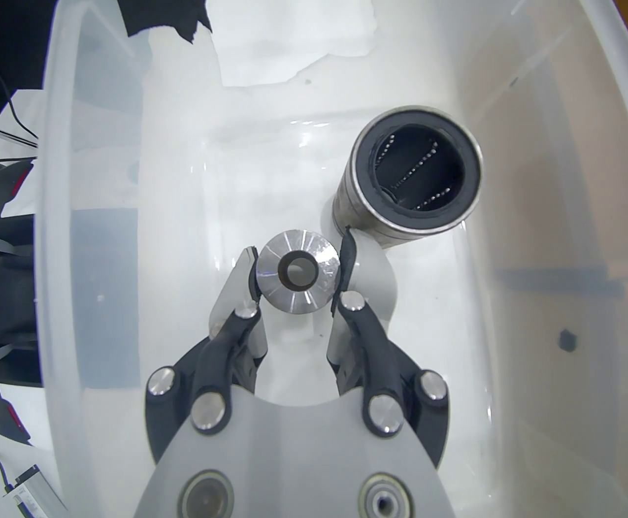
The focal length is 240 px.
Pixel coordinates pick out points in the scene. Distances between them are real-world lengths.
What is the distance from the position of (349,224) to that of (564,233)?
0.305ft

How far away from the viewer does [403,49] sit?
0.539 ft

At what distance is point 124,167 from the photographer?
0.484ft

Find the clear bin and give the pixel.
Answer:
[57,219]

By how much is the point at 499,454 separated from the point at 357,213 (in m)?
0.184

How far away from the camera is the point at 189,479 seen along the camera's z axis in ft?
0.151

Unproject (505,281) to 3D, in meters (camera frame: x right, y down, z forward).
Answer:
(0.109, 0.013, 0.133)

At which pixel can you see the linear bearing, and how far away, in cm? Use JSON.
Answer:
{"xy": [409, 176], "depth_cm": 12.0}

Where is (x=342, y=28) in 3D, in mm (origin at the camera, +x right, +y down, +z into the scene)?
(22, -178, 167)

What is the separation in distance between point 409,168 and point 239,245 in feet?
0.366

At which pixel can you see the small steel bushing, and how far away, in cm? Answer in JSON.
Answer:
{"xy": [319, 255], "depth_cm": 10.6}

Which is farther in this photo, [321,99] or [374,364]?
[321,99]

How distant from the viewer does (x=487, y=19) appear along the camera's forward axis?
103mm

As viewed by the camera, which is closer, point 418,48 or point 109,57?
point 109,57

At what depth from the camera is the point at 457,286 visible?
15.5 cm

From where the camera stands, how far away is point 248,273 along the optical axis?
10.4 centimetres

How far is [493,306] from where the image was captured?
144 millimetres

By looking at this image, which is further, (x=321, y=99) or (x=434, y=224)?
(x=321, y=99)

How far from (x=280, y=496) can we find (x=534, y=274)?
0.458 ft

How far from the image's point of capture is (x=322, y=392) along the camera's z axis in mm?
150
